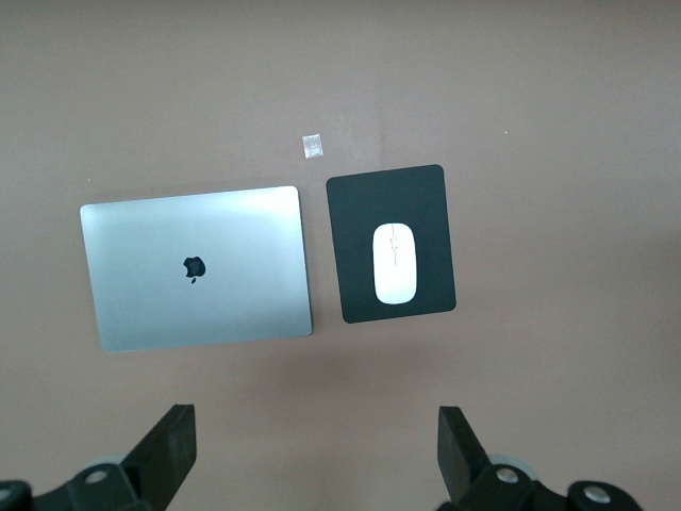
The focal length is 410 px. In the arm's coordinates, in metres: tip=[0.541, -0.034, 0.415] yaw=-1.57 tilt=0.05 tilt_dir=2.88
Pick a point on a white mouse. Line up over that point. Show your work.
White mouse: at (394, 238)
Going straight down, the gripper lands at: (340, 263)
Error right in the picture ≈ 0.074 m
Error up in the picture ≈ 0.033 m
Picture right, in the arm's axes = (cos(yaw), sin(yaw)) = (cos(-1.57), sin(-1.57)) = (0.001, -1.000)
Picture up, in the arm's axes = (-sin(yaw), cos(yaw)) = (1.000, 0.001)
Move = error right · picture right + error up · picture up = 0.074 · (0.001, -1.000) + 0.033 · (1.000, 0.001) = (0.033, -0.074) m
Target = tip + move = (0.541, -0.034) + (0.033, -0.074) = (0.574, -0.108) m
Length of the move = √(0.033² + (-0.074)²) = 0.081 m
Lined up already (within 0.02 m)? 0.081 ≥ 0.02, so no
